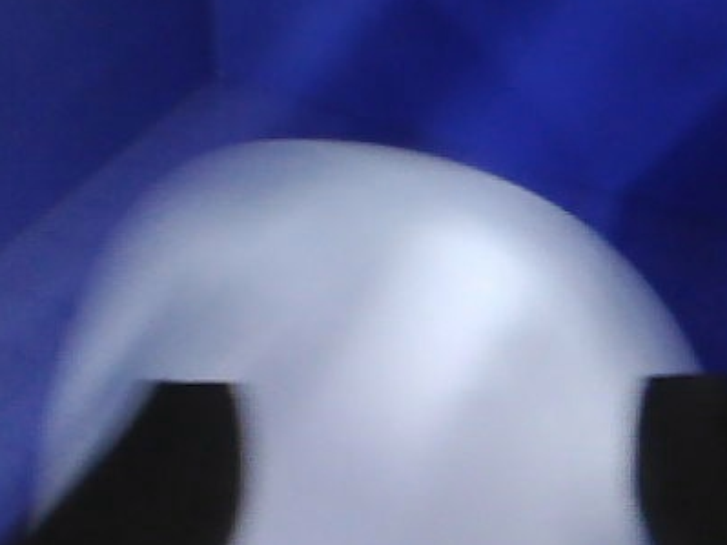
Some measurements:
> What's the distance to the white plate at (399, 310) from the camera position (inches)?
11.8 inches.
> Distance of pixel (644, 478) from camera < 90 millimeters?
No.
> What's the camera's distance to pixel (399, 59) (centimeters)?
45.9 centimeters.
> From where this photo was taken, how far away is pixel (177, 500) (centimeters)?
9.7 centimeters.
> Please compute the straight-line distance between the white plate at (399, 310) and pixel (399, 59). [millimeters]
200 millimeters.
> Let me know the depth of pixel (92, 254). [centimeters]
40.0 centimeters.
